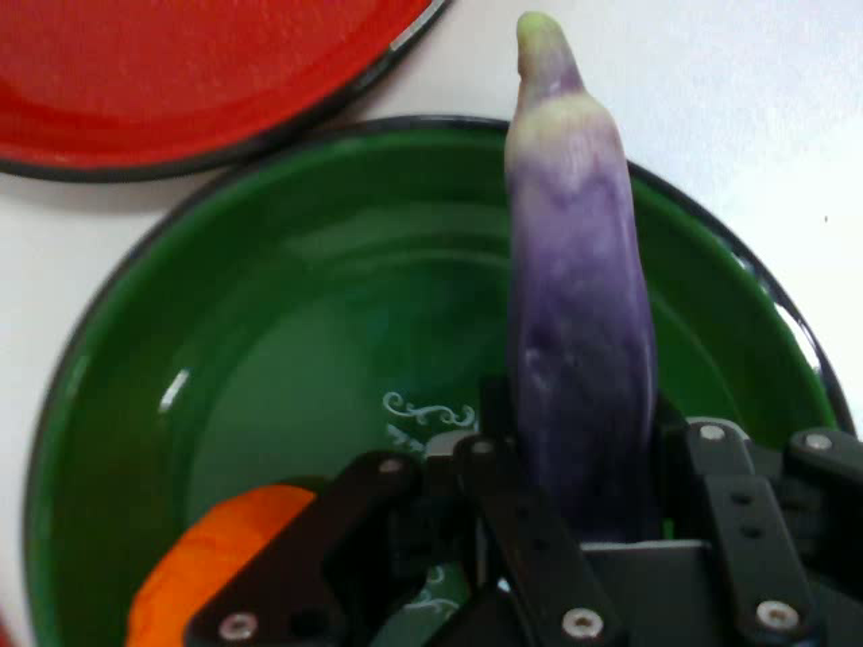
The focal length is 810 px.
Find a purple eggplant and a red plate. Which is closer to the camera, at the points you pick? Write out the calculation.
Purple eggplant: pixel (581, 337), depth ~ 15.7 cm
Red plate: pixel (175, 80), depth ~ 24.1 cm
Depths: 15.7 < 24.1
Answer: purple eggplant
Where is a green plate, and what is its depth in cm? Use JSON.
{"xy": [337, 295], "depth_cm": 24.2}
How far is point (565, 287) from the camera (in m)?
0.156
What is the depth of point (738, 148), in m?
0.235
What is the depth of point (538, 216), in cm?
15.7
